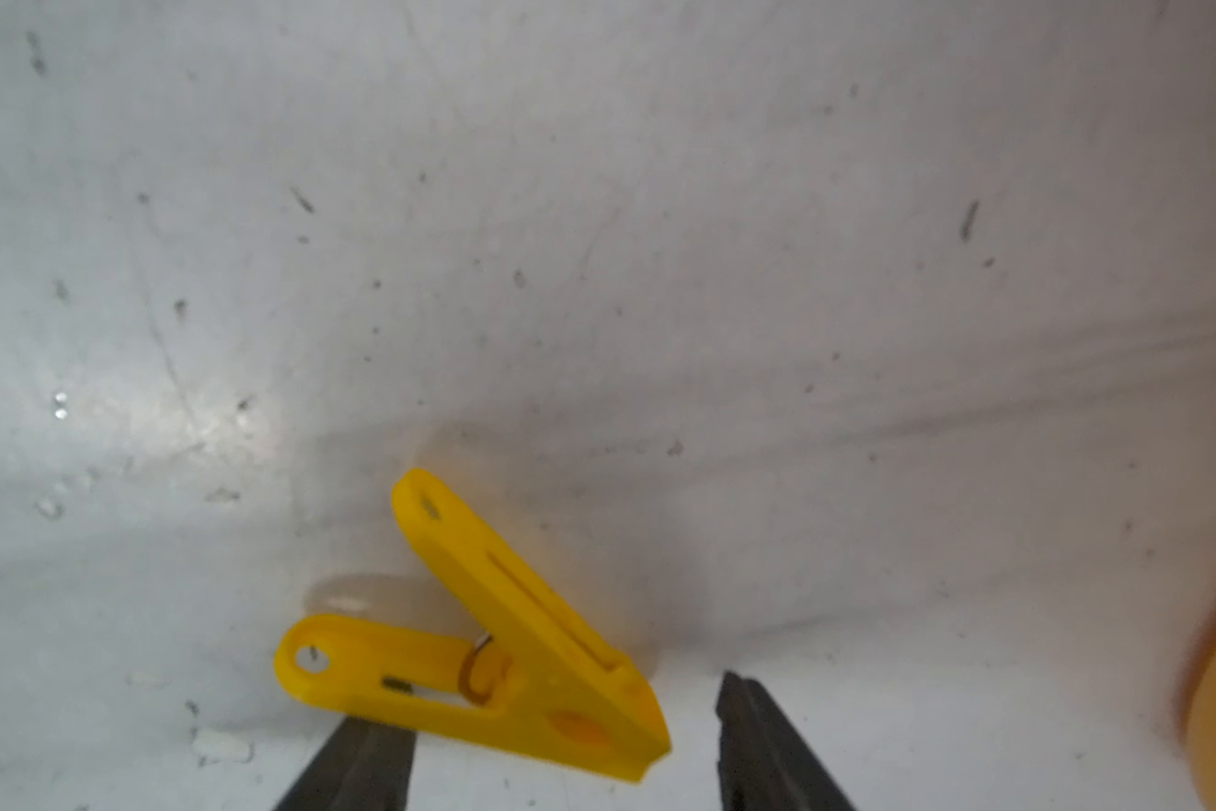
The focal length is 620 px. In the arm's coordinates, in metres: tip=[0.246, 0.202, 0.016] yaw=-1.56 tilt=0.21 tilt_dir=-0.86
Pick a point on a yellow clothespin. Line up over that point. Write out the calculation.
Yellow clothespin: at (470, 652)
Going straight down, the gripper lands at: (573, 715)
Error right in the picture ≈ -0.015 m
Error up in the picture ≈ 0.013 m
Picture right, in the arm's axes = (cos(yaw), sin(yaw)) = (cos(-1.56), sin(-1.56)) = (0.011, -1.000)
Picture up, in the arm's axes = (-sin(yaw), cos(yaw)) = (1.000, 0.011)
Move = error right × picture right + error up × picture up = -0.015 × (0.011, -1.000) + 0.013 × (1.000, 0.011) = (0.013, 0.015) m
Goal = tip + move = (0.246, 0.202) + (0.013, 0.015) = (0.259, 0.217) m
Distance to move = √(0.013² + 0.015²) = 0.01985 m
Lined up before moving (within 0.02 m)? 0.01985 < 0.02, so yes
